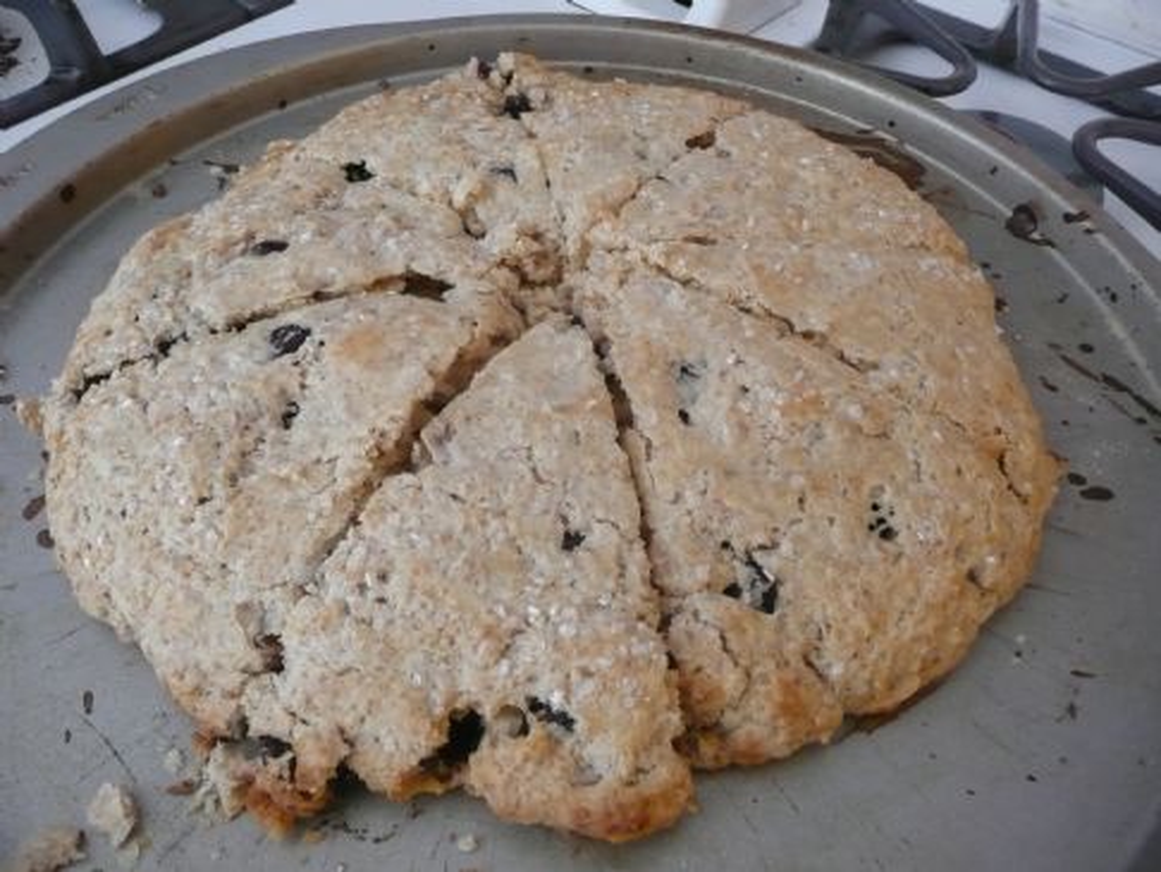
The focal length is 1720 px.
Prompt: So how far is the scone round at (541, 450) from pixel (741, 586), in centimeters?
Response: 5.8 cm

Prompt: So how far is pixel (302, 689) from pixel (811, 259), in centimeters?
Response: 17.6 cm

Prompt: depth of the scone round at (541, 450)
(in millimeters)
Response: 412 mm

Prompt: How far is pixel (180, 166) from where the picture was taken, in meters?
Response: 0.541 m

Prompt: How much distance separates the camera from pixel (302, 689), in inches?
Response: 15.4 in

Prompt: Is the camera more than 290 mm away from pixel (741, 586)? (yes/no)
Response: yes

